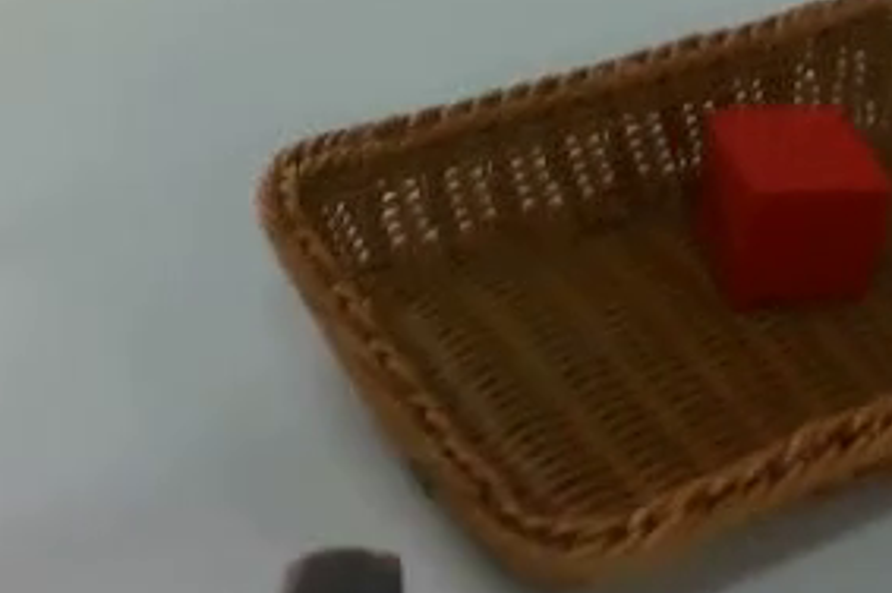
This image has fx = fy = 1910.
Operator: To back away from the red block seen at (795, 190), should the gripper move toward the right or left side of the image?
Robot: left
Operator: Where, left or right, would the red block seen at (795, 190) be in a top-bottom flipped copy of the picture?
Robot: right
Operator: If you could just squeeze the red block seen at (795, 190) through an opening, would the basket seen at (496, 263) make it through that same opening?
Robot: no
